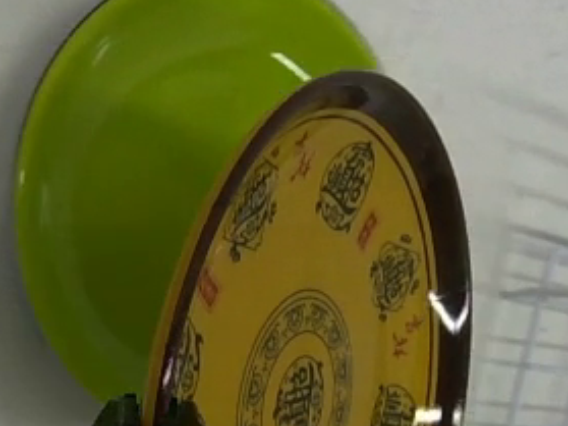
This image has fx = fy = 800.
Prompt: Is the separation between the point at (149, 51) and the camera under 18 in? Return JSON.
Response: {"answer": true}

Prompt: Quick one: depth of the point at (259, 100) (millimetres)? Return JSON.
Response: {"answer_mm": 274}

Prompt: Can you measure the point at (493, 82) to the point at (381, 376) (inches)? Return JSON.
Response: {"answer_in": 6.9}

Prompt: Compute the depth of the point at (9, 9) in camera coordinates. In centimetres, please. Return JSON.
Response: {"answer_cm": 23.4}

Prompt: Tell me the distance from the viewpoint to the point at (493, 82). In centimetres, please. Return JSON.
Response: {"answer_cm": 35.7}

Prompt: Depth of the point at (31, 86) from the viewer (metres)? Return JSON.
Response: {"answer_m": 0.239}

